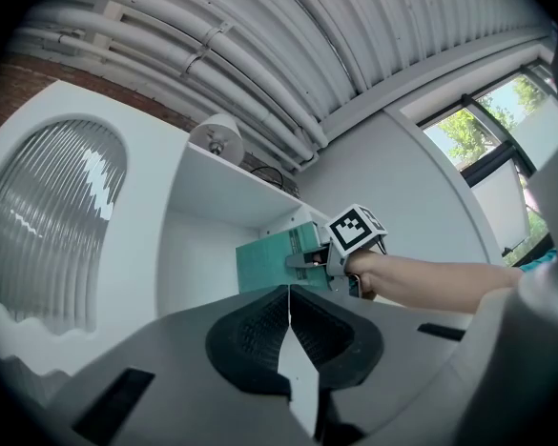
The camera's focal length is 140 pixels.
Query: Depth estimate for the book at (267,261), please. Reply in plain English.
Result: Looking through the camera, the book at (267,261) is about 13.6 inches away.
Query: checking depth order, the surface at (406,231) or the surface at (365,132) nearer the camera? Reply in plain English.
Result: Depth-wise, of the surface at (406,231) and the surface at (365,132), the nearer is the surface at (406,231).
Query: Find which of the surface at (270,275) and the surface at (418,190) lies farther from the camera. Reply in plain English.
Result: Of the surface at (270,275) and the surface at (418,190), the more distant from the viewpoint is the surface at (418,190).
